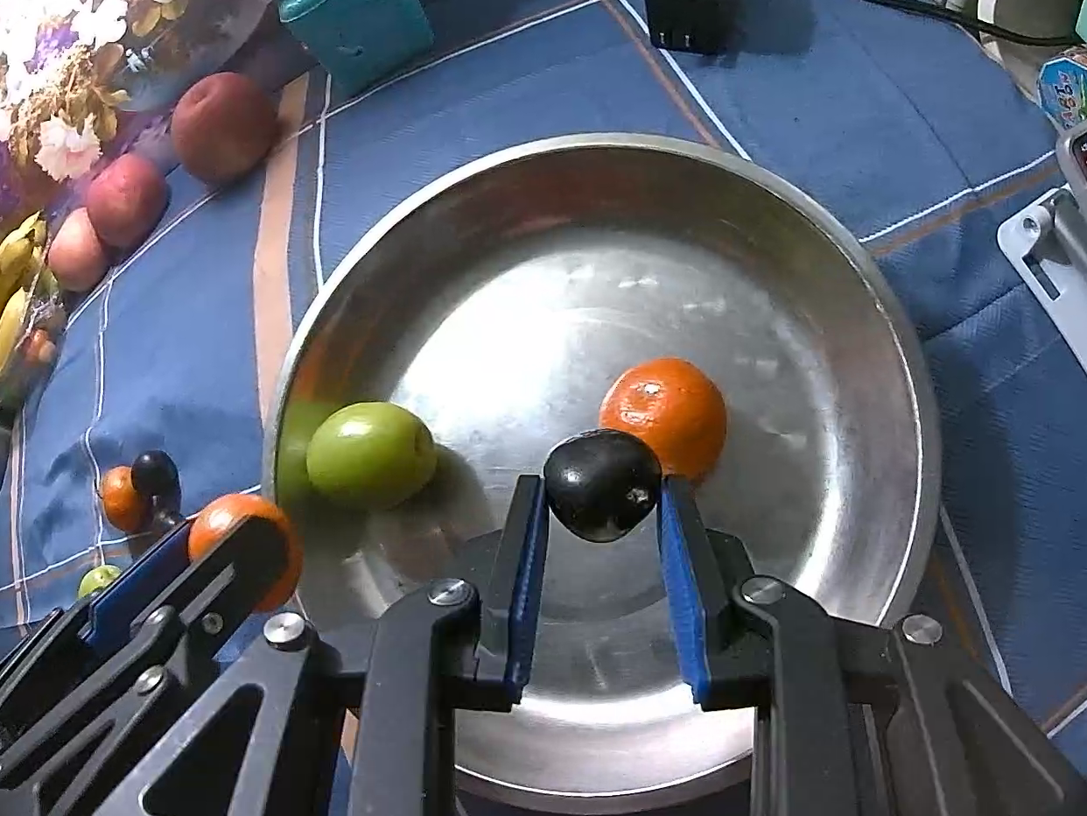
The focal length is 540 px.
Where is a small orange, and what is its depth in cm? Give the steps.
Position in the image: (664, 401)
Edges: (621, 376), (721, 450)
Size in the image = √((721 − 621)² + (450 − 376)²) = 124 px
Actual size ≈ 3.8 cm
Distance = focal length × actual size ÷ size in the image = 540 × 3.8 ÷ 124 = 16.5 cm
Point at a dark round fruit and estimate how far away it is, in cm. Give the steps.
Position in the image: (600, 476)
Edges: (557, 518), (646, 444)
Size in the image = √((646 − 557)² + (518 − 444)²) = 116 px
Actual size ≈ 2.7 cm
Distance = focal length × actual size ÷ size in the image = 540 × 2.7 ÷ 116 = 12.6 cm
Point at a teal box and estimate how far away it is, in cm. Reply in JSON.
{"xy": [358, 14], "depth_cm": 25.3}
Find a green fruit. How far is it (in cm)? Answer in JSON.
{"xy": [372, 456], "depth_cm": 17.0}
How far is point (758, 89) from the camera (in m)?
0.234
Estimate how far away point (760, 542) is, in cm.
16.6
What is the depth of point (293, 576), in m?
0.121
